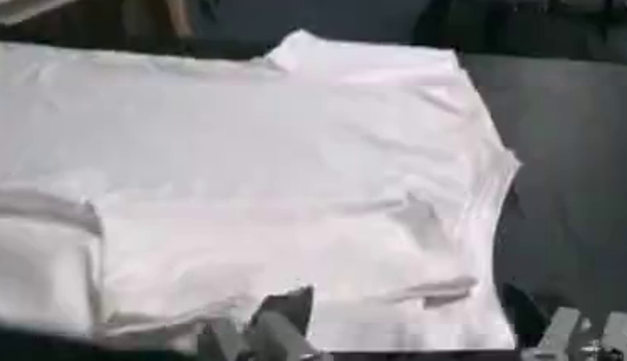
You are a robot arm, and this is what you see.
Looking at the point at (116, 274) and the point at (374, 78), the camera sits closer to the point at (116, 274).
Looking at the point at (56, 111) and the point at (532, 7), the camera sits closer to the point at (56, 111).
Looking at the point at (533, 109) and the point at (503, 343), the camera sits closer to the point at (503, 343).
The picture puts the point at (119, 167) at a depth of 410 millimetres.
